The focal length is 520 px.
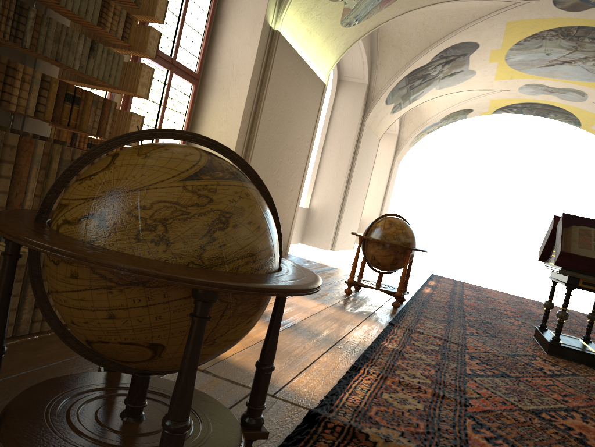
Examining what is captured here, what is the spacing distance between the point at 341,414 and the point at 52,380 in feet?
5.70

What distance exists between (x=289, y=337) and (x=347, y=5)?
7.65 meters

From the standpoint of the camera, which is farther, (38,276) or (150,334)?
(38,276)

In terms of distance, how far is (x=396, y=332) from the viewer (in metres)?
6.15

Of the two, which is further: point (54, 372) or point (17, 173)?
point (17, 173)

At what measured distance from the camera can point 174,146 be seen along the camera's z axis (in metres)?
1.94

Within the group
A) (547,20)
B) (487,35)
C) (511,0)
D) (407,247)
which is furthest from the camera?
(487,35)

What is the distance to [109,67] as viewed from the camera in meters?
4.03

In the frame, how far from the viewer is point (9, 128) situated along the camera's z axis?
3767 millimetres

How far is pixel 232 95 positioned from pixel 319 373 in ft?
18.6

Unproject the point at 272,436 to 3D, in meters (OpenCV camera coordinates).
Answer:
(-0.14, 1.10, 2.80)

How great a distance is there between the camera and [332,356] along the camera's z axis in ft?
15.1

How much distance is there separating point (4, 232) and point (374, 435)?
2.27 m

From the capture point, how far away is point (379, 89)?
15771mm

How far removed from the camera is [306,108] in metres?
10.9

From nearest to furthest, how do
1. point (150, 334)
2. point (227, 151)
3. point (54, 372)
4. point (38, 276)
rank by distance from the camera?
point (150, 334) → point (38, 276) → point (227, 151) → point (54, 372)

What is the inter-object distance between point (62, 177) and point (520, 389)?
14.8ft

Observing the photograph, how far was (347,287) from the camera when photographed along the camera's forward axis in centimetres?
915

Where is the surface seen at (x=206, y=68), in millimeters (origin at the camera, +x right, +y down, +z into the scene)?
(-1515, -2752, 8584)

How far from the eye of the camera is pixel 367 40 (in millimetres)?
14478

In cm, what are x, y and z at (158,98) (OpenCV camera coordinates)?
(-206, -201, 766)

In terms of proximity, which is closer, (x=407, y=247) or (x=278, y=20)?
(x=407, y=247)

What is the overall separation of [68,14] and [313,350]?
3.29 m
